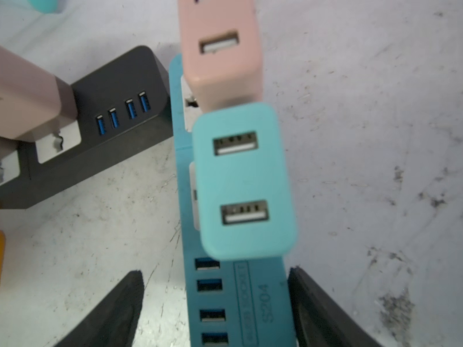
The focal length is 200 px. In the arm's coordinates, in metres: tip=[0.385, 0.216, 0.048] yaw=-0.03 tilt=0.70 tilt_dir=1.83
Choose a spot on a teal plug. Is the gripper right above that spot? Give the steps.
Teal plug: at (245, 180)
Going straight down, the gripper lands at: (210, 279)
Offset right in the picture ≈ 0.021 m
Offset up in the picture ≈ 0.039 m
Picture right, in the arm's axes = (cos(yaw), sin(yaw)) = (cos(-0.03), sin(-0.03)) = (1.000, -0.030)
Picture up, in the arm's axes = (-sin(yaw), cos(yaw)) = (0.030, 1.000)
Move = offset right × picture right + offset up × picture up = 0.021 × (1.000, -0.030) + 0.039 × (0.030, 1.000) = (0.022, 0.038) m
New position = tip + move = (0.385, 0.216) + (0.022, 0.038) = (0.407, 0.254) m
Distance to move = √(0.022² + 0.038²) = 0.044 m
Lined up (within 0.02 m)? 0.044 ≥ 0.02, so no
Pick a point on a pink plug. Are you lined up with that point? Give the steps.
Pink plug: at (221, 51)
Going straight down, the gripper lands at: (210, 279)
Offset right in the picture ≈ 0.015 m
Offset up in the picture ≈ 0.075 m
Picture right, in the arm's axes = (cos(yaw), sin(yaw)) = (cos(-0.03), sin(-0.03)) = (1.000, -0.030)
Picture up, in the arm's axes = (-sin(yaw), cos(yaw)) = (0.030, 1.000)
Move = offset right × picture right + offset up × picture up = 0.015 × (1.000, -0.030) + 0.075 × (0.030, 1.000) = (0.017, 0.075) m
New position = tip + move = (0.385, 0.216) + (0.017, 0.075) = (0.402, 0.291) m
Distance to move = √(0.017² + 0.075²) = 0.077 m
Lined up (within 0.02 m)? 0.077 ≥ 0.02, so no
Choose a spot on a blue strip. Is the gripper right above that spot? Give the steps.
Blue strip: at (257, 300)
Going straight down, the gripper lands at: (210, 279)
Offset right in the picture ≈ 0.022 m
Offset up in the picture ≈ -0.003 m
Picture right, in the arm's axes = (cos(yaw), sin(yaw)) = (cos(-0.03), sin(-0.03)) = (1.000, -0.030)
Picture up, in the arm's axes = (-sin(yaw), cos(yaw)) = (0.030, 1.000)
Move = offset right × picture right + offset up × picture up = 0.022 × (1.000, -0.030) + (-0.003) × (0.030, 1.000) = (0.022, -0.004) m
New position = tip + move = (0.385, 0.216) + (0.022, -0.004) = (0.407, 0.212) m
Distance to move = √(0.022² + (-0.004)²) = 0.022 m
Lined up (within 0.02 m)? 0.022 ≥ 0.02, so no
